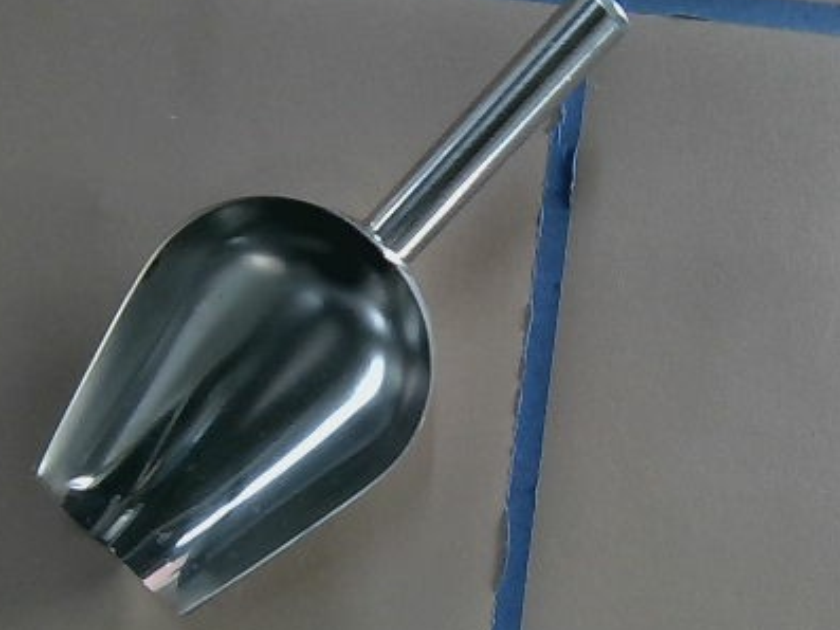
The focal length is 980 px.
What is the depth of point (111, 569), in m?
0.35
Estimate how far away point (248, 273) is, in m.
0.30
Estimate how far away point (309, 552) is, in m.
0.34
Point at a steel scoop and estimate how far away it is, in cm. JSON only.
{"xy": [252, 387], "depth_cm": 31.3}
